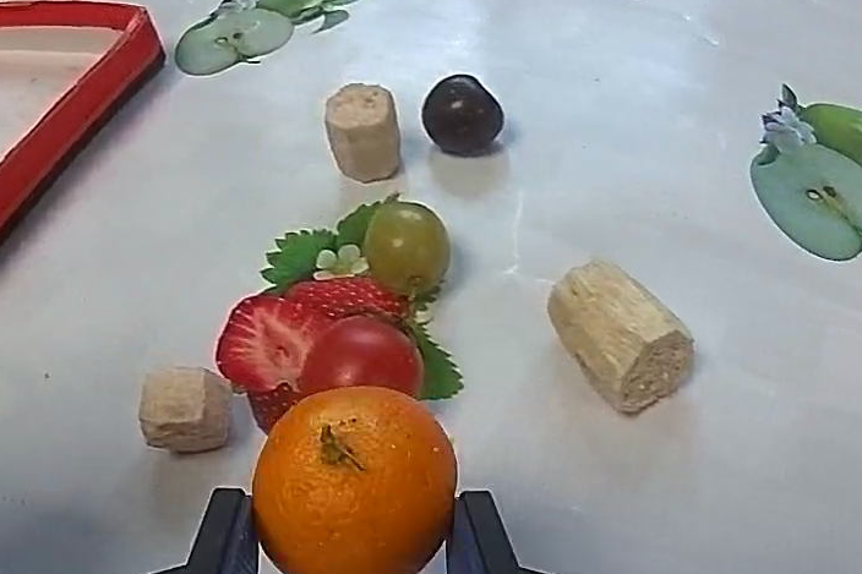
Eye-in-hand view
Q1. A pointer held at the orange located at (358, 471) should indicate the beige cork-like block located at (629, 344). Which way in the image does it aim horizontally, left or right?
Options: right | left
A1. right

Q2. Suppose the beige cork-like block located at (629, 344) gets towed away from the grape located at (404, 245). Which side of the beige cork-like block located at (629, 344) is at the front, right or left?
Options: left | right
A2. right

